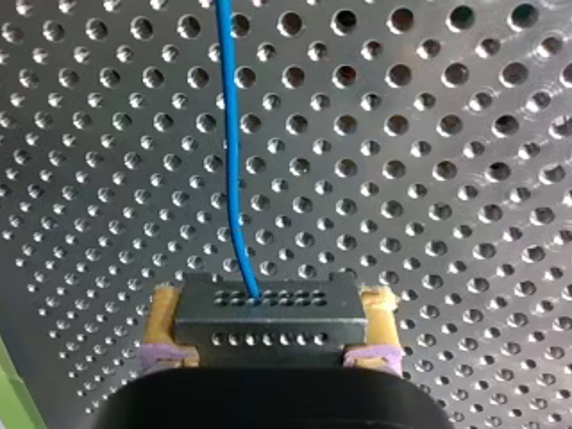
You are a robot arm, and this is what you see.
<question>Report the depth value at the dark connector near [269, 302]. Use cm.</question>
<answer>11.8 centimeters</answer>
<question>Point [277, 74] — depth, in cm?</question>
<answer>21.5 centimeters</answer>
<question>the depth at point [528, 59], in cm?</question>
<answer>19.5 centimeters</answer>
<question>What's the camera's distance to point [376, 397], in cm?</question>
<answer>7.9 centimeters</answer>
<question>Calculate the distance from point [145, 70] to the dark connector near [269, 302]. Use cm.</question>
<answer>14.4 centimeters</answer>
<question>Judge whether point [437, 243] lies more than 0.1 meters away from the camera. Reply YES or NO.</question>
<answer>YES</answer>
